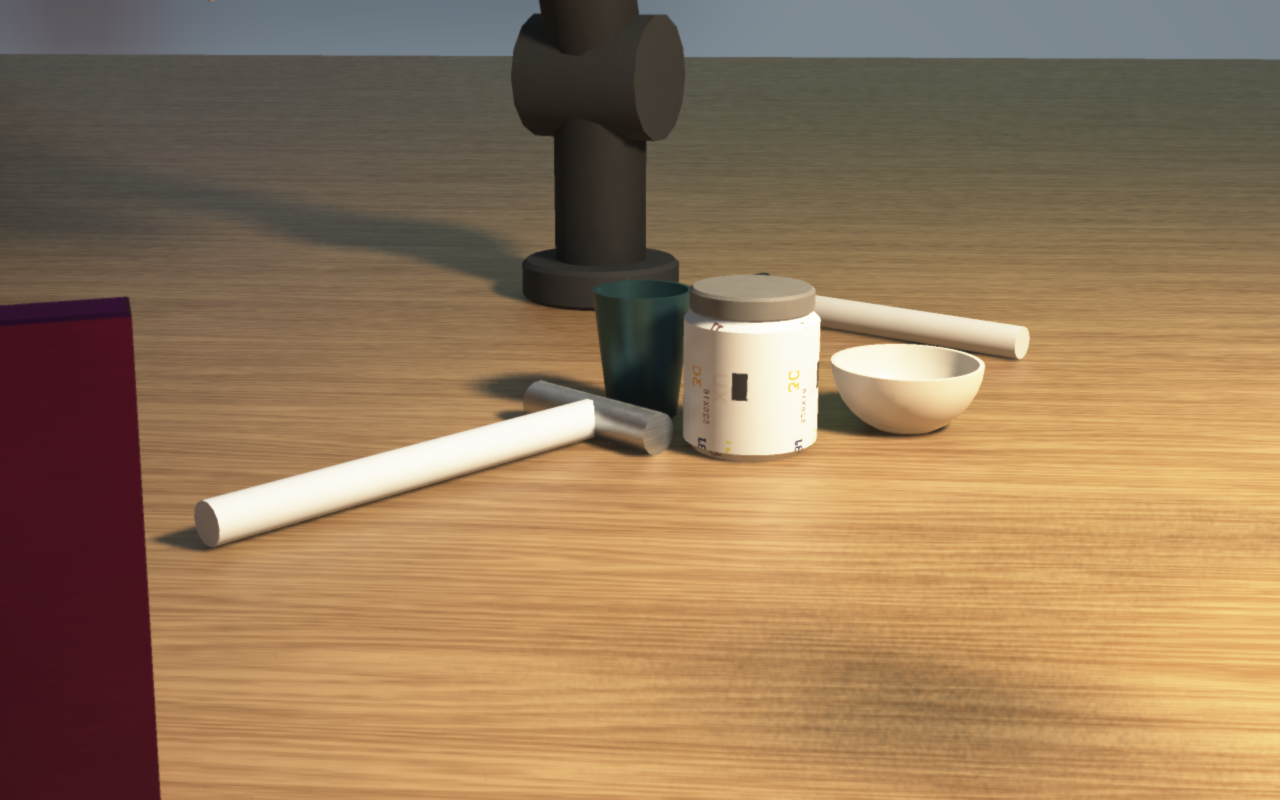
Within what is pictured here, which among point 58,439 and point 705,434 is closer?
point 58,439

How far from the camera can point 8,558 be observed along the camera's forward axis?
438 millimetres

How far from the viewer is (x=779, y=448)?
93.3 centimetres

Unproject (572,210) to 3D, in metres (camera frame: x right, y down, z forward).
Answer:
(-0.060, -0.167, 1.365)

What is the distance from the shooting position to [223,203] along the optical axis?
6.500 feet

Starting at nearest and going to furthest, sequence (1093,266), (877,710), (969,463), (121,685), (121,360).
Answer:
(121,360)
(121,685)
(877,710)
(969,463)
(1093,266)

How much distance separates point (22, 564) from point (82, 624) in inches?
1.31

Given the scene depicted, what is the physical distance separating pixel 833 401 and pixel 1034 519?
25.2 centimetres

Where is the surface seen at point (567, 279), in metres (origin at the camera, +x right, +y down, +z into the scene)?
(-0.063, -0.105, 1.348)

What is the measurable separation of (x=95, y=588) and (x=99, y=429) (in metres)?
0.065

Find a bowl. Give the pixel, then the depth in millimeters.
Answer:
(906, 396), 962 millimeters

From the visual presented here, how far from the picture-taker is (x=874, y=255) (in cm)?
162.2

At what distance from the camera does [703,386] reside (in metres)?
0.934

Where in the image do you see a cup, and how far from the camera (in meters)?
[642,341], 0.999 meters

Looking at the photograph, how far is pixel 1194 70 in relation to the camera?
183.96 inches

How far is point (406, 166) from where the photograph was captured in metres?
2.359

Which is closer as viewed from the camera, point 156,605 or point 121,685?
point 121,685

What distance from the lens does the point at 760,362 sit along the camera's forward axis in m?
0.916

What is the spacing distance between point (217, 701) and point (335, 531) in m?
0.199
